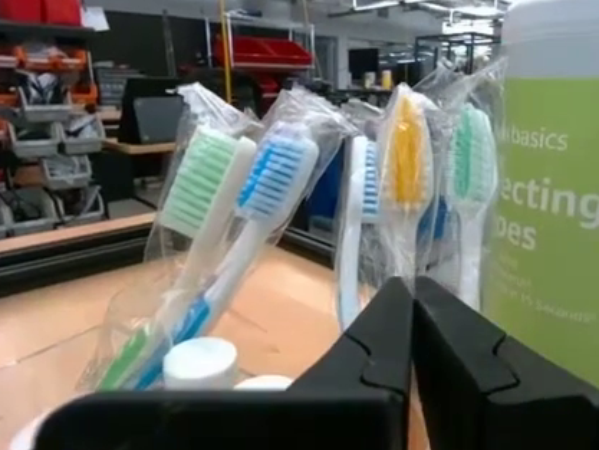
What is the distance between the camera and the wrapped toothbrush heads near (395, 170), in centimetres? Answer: 11.1 cm
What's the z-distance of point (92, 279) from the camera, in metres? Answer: 0.463 m
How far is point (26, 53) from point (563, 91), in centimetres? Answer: 200.9 cm
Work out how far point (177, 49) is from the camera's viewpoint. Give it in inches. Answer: 183.3 in
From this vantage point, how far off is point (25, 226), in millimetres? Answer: 1846 mm
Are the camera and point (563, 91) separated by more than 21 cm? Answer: no
